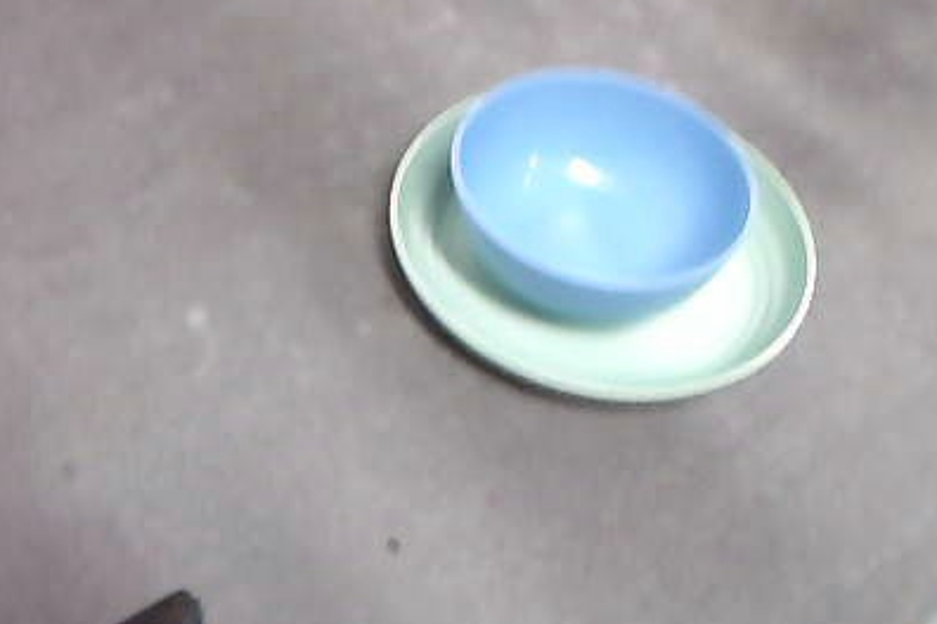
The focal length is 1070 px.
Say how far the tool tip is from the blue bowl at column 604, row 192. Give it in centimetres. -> Estimated at 42.2 centimetres.
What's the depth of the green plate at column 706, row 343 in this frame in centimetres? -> Maybe 48.4 centimetres.
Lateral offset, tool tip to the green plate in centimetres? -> Just about 5.7 centimetres right.
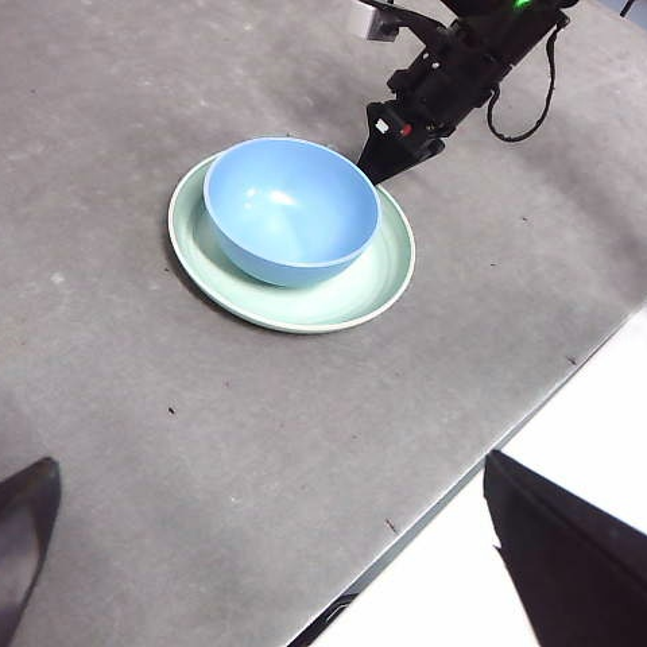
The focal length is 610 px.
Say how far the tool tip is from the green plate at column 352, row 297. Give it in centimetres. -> Estimated at 36.4 centimetres.
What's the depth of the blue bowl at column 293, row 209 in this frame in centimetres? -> Maybe 52.1 centimetres.
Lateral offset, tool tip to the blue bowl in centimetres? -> Just about 1.5 centimetres right.
